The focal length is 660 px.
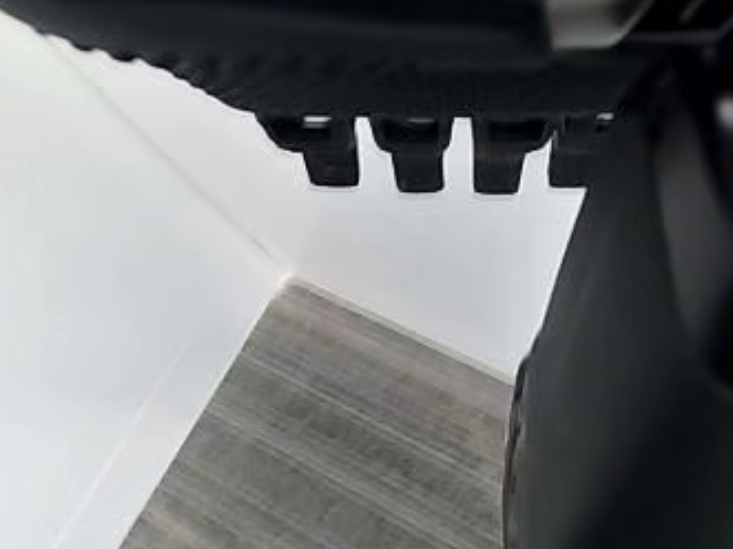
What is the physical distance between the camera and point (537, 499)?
7.1 cm

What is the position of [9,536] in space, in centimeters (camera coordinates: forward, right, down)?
(54.1, -27.3, 20.4)

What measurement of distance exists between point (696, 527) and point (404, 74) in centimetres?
4.9

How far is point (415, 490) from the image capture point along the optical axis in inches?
25.04

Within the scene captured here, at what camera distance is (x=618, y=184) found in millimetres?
52

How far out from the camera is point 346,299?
720 millimetres

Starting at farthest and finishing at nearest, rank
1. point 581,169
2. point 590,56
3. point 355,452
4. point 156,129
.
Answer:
point 355,452 > point 156,129 > point 581,169 > point 590,56

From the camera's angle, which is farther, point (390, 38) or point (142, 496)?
point (142, 496)

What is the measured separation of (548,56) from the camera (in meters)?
0.05

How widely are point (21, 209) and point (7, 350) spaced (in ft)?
0.33

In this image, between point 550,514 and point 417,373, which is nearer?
point 550,514

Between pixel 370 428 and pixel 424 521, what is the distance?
105mm

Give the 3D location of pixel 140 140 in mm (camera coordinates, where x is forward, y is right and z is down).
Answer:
(459, -146, -87)

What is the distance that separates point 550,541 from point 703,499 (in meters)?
0.02

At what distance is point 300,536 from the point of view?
650 mm

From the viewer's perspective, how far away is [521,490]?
7.5 cm

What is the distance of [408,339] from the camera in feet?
2.27

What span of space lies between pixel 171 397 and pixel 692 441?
649 millimetres

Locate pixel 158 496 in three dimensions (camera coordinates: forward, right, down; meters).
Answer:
(0.699, -0.210, 0.228)

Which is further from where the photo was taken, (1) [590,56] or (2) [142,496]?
(2) [142,496]

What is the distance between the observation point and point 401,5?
0.05m

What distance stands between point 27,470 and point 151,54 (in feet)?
1.77

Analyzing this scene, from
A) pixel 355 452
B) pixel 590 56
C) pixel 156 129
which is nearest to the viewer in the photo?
pixel 590 56
